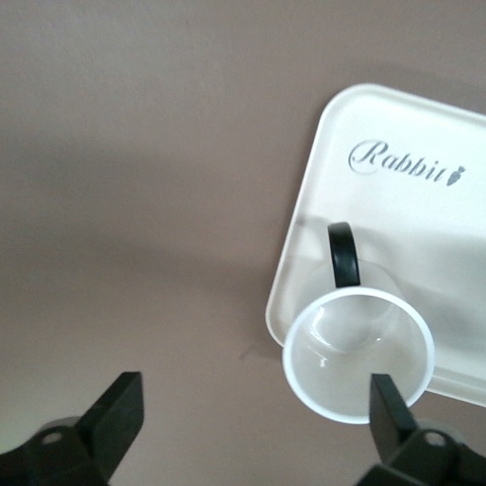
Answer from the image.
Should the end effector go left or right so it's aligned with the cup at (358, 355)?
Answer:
right
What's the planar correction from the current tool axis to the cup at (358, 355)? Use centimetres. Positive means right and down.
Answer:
[7.6, 4.4]
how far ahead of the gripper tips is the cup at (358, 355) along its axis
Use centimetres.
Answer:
16.4
